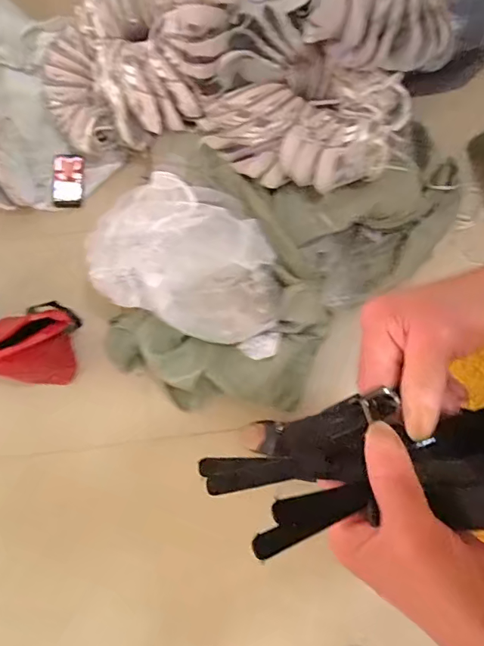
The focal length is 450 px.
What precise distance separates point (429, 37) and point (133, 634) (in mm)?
1580

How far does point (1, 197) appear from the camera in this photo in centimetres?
121.7

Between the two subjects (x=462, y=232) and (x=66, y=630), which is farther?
(x=462, y=232)

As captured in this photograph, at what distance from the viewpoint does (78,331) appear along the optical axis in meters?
1.17

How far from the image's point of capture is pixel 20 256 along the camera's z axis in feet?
4.40

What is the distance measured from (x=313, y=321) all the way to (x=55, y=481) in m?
0.77

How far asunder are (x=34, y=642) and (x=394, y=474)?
122.0 centimetres

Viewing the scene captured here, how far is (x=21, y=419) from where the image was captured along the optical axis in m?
1.19

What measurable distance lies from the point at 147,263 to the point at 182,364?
0.28 m

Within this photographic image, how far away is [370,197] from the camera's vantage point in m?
1.12

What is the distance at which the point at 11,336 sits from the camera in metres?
1.01

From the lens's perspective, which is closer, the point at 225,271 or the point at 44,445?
the point at 225,271

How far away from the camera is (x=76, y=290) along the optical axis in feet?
4.58

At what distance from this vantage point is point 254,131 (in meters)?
1.03

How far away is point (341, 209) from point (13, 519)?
1121mm

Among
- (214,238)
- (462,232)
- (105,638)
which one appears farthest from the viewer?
(462,232)

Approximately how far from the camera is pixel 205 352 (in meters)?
1.10

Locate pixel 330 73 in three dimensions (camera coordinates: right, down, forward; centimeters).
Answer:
(20.4, -57.7, 104.6)

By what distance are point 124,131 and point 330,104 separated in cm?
53.2

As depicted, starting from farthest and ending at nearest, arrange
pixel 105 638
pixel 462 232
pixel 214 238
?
pixel 462 232, pixel 105 638, pixel 214 238

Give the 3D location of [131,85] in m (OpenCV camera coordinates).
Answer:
(-0.268, -0.577, 1.100)

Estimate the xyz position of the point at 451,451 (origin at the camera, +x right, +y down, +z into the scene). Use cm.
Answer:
(10.6, 6.6, 23.0)
